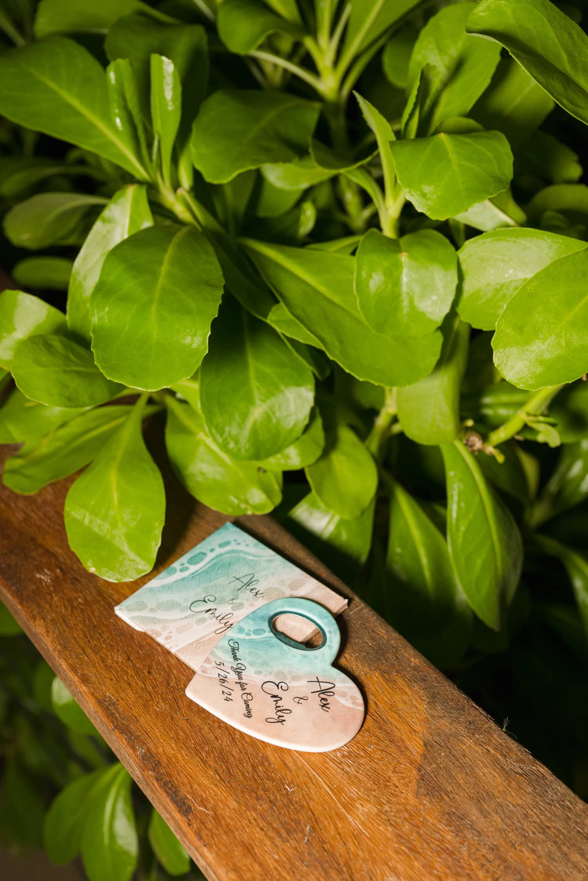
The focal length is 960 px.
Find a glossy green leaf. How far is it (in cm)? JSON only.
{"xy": [340, 315], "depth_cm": 36.1}
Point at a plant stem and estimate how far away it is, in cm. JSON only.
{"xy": [523, 413], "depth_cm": 39.4}
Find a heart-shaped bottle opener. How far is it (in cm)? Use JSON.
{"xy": [281, 682], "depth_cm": 32.6}
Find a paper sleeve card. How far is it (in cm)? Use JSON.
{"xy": [220, 594], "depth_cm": 35.6}
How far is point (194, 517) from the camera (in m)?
0.403
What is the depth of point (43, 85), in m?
0.397
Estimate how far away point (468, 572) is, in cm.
39.5
